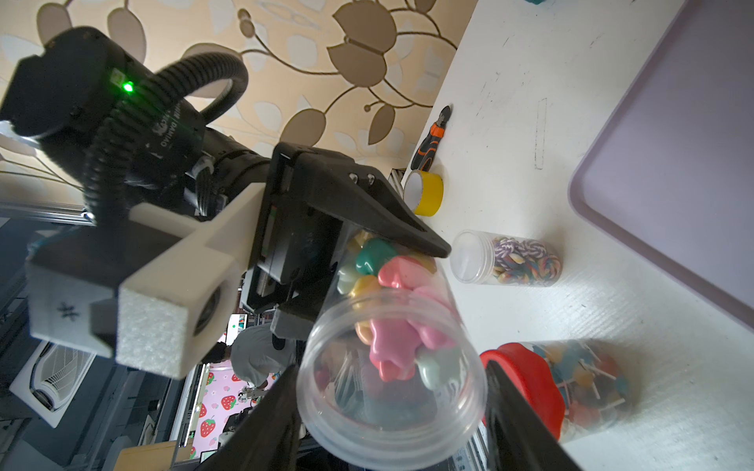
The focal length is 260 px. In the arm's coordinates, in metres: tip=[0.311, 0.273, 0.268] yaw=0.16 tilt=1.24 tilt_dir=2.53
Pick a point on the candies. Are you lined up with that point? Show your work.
Candies: pixel (398, 346)
Spot straight below the gripper: (396, 379)
Error right in the image ~ 0.005 m
Error up in the image ~ 0.011 m
Image right, in the arm's axes = (cos(yaw), sin(yaw)) = (cos(0.16), sin(0.16)) = (0.987, 0.159)
Image up, in the arm's axes = (-sin(yaw), cos(yaw)) = (-0.159, 0.987)
Move = error right * image right + error up * image up = 0.005 * (0.987, 0.159) + 0.011 * (-0.159, 0.987) = (0.003, 0.012) m
Goal = tip + move = (0.311, 0.273) + (0.003, 0.012) = (0.314, 0.285) m
Length of the move = sqrt(0.003**2 + 0.012**2) = 0.012 m
Lined up (within 0.02 m)? 0.012 < 0.02, so yes
